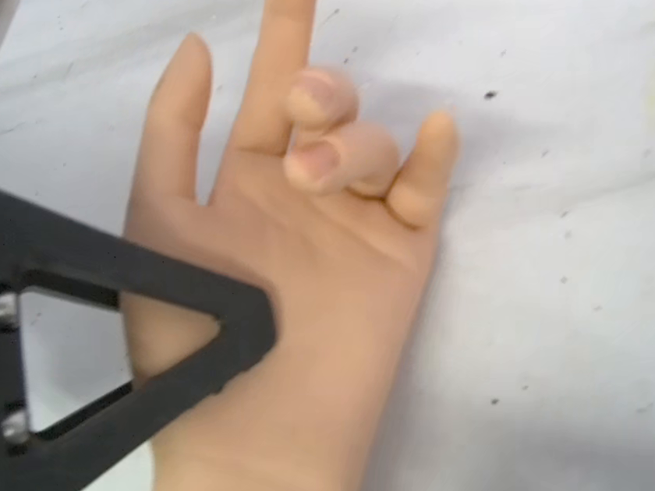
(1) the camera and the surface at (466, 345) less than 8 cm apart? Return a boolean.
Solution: false
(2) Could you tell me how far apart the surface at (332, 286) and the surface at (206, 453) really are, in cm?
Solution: roughly 5.2 cm
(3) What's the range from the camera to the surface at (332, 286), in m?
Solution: roughly 0.146 m
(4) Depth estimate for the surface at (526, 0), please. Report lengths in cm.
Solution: roughly 20.2 cm
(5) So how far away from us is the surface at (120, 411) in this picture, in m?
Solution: roughly 0.102 m
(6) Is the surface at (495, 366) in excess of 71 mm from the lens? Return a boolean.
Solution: true
